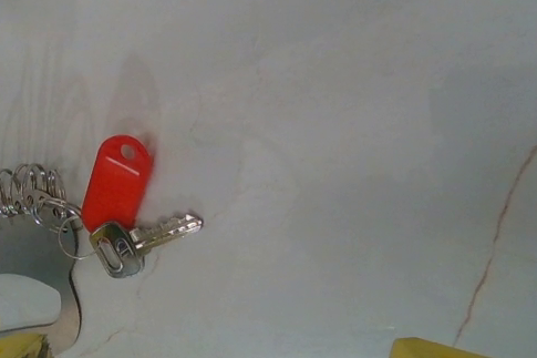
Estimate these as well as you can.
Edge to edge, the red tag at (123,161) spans two centimetres.
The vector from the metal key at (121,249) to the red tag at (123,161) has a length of four centimetres.
